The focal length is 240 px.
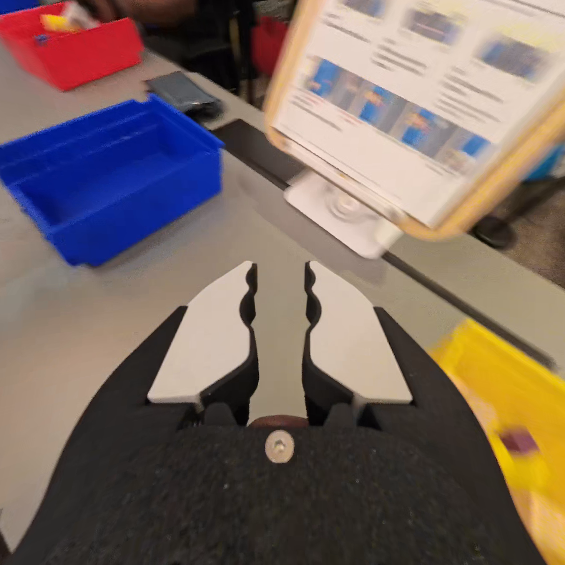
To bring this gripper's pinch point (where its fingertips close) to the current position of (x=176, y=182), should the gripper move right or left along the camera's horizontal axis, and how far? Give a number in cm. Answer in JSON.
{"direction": "left", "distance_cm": 16.9}

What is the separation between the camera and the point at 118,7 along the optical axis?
2.465ft

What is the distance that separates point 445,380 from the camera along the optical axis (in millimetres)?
67

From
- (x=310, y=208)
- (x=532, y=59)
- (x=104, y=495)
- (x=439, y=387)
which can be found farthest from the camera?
(x=310, y=208)

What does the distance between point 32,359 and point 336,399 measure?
433 millimetres

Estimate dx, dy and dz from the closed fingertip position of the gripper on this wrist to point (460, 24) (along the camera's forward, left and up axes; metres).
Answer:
(0.097, -0.182, 0.252)

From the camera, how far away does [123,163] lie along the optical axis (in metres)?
0.488

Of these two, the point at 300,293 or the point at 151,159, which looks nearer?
the point at 300,293

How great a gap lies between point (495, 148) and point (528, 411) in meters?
0.310

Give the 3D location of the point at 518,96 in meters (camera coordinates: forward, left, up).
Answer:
(0.234, -0.234, 0.184)

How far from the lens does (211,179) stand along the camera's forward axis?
1.438ft

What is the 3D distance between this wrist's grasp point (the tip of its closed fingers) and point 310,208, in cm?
36.9

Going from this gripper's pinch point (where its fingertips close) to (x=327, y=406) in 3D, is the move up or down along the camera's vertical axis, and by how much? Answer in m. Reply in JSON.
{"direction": "down", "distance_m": 0.048}

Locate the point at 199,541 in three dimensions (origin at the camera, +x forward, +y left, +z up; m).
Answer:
(0.038, 0.013, -0.041)

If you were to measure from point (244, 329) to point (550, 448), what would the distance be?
0.447 m

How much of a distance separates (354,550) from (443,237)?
34.5 cm

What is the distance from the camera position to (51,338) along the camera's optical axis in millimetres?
329

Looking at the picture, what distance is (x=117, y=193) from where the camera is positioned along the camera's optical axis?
46.0cm

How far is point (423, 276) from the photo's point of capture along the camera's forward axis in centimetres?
42.5

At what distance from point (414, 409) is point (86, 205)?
22.73 inches

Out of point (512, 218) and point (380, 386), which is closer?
point (380, 386)

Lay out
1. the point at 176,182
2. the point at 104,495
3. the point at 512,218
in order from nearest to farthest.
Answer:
1. the point at 104,495
2. the point at 176,182
3. the point at 512,218

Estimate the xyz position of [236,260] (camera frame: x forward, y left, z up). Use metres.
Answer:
(0.413, 0.080, 0.038)

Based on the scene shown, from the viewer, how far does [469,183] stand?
0.274 meters

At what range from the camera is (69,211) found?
0.432 metres

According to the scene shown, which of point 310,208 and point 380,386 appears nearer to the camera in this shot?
point 380,386

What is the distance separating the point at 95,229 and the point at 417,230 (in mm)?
443
